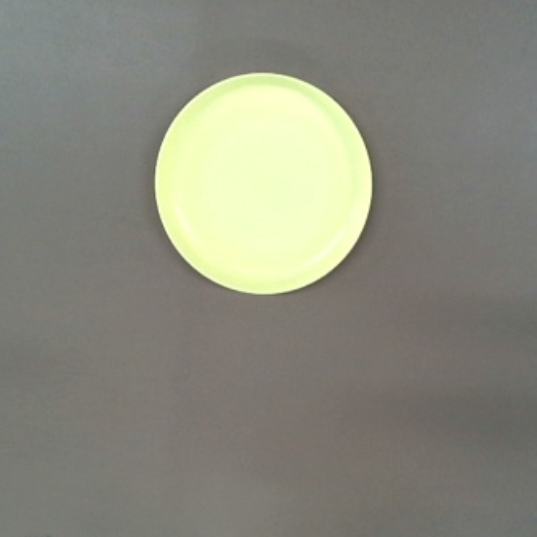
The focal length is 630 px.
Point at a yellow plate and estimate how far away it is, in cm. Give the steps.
Pixel: (261, 167)
Opposite edges: (186, 106), (340, 260)
Apparent size = sqrt((340 - 186)^2 + (260 - 106)^2) = 218 px
Real size ≈ 18.6 cm
Distance from the camera = focal length * real size / apparent size = 630 * 18.6 / 218 = 53.8 cm
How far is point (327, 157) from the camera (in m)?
0.540
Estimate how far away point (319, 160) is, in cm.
54.1
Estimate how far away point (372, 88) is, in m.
0.525
